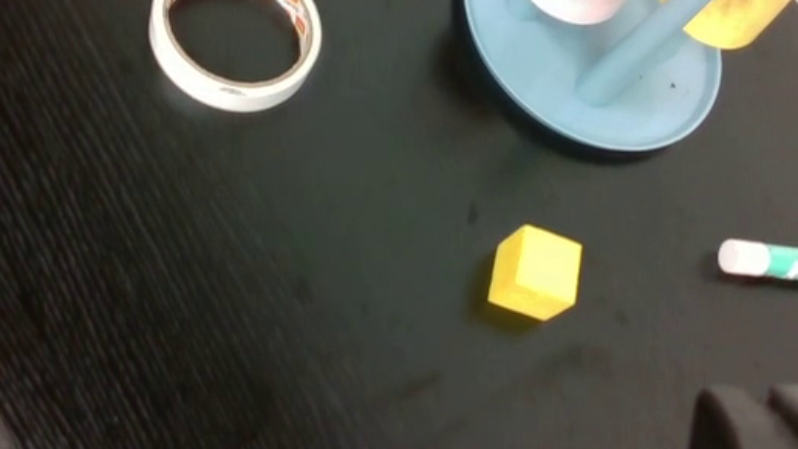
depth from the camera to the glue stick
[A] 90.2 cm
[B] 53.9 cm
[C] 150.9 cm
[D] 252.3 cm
[B]
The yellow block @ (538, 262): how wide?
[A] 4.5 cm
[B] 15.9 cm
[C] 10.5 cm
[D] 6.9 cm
[A]
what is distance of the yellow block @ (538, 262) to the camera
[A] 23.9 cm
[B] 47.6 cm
[B]
